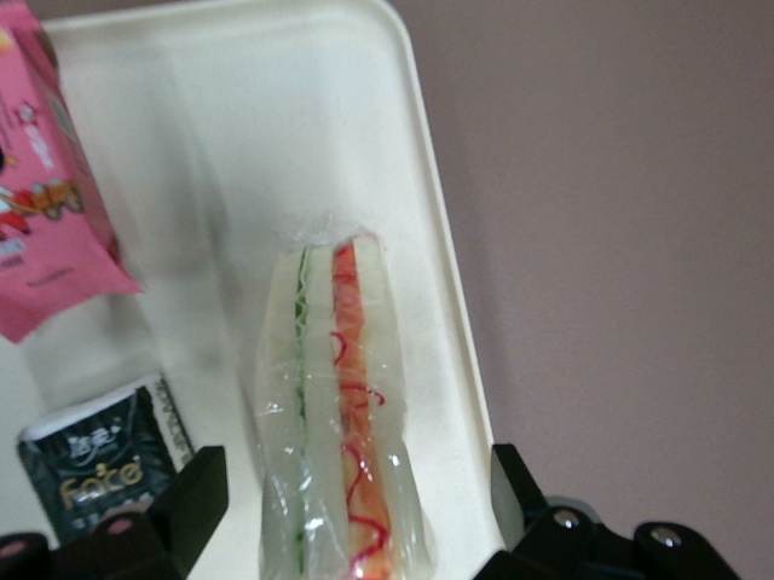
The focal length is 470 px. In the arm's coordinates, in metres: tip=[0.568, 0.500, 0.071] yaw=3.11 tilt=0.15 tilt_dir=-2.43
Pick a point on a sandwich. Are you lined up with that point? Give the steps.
Sandwich: at (339, 411)
Going straight down, the gripper lands at: (363, 450)
Error right in the image ≈ -0.007 m
Error up in the image ≈ 0.015 m
Image right, in the arm's axes = (cos(yaw), sin(yaw)) = (cos(3.11), sin(3.11)) = (-1.000, 0.032)
Image up, in the arm's axes = (-sin(yaw), cos(yaw)) = (-0.032, -1.000)
Move = error right * image right + error up * image up = -0.007 * (-1.000, 0.032) + 0.015 * (-0.032, -1.000) = (0.007, -0.015) m
New position = tip + move = (0.568, 0.500) + (0.007, -0.015) = (0.575, 0.485) m
Distance to move = sqrt(0.007^2 + (-0.015)^2) = 0.017 m
Lined up (within 0.02 m)? 0.017 < 0.02, so yes
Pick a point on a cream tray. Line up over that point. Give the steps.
Cream tray: at (242, 120)
Going straight down, the gripper lands at: (363, 450)
Error right in the image ≈ -0.050 m
Error up in the image ≈ 0.132 m
Image right, in the arm's axes = (cos(yaw), sin(yaw)) = (cos(3.11), sin(3.11)) = (-1.000, 0.032)
Image up, in the arm's axes = (-sin(yaw), cos(yaw)) = (-0.032, -1.000)
Move = error right * image right + error up * image up = -0.050 * (-1.000, 0.032) + 0.132 * (-0.032, -1.000) = (0.046, -0.134) m
New position = tip + move = (0.568, 0.500) + (0.046, -0.134) = (0.614, 0.366) m
Distance to move = sqrt(0.046^2 + (-0.134)^2) = 0.142 m
Lined up to begin with (within 0.02 m)? 0.142 >= 0.02, so no
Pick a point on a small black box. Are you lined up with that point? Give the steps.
Small black box: at (91, 471)
Going straight down, the gripper lands at: (363, 450)
Error right in the image ≈ -0.108 m
Error up in the image ≈ -0.018 m
Image right, in the arm's axes = (cos(yaw), sin(yaw)) = (cos(3.11), sin(3.11)) = (-1.000, 0.032)
Image up, in the arm's axes = (-sin(yaw), cos(yaw)) = (-0.032, -1.000)
Move = error right * image right + error up * image up = -0.108 * (-1.000, 0.032) + (-0.018) * (-0.032, -1.000) = (0.109, 0.015) m
New position = tip + move = (0.568, 0.500) + (0.109, 0.015) = (0.677, 0.515) m
Distance to move = sqrt(0.109^2 + 0.015^2) = 0.110 m
Lined up (within 0.02 m)? 0.110 >= 0.02, so no
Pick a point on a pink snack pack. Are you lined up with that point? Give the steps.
Pink snack pack: at (48, 193)
Going straight down, the gripper lands at: (363, 450)
Error right in the image ≈ -0.115 m
Error up in the image ≈ 0.092 m
Image right, in the arm's axes = (cos(yaw), sin(yaw)) = (cos(3.11), sin(3.11)) = (-1.000, 0.032)
Image up, in the arm's axes = (-sin(yaw), cos(yaw)) = (-0.032, -1.000)
Move = error right * image right + error up * image up = -0.115 * (-1.000, 0.032) + 0.092 * (-0.032, -1.000) = (0.112, -0.096) m
New position = tip + move = (0.568, 0.500) + (0.112, -0.096) = (0.680, 0.404) m
Distance to move = sqrt(0.112^2 + (-0.096)^2) = 0.148 m
Lined up (within 0.02 m)? 0.148 >= 0.02, so no
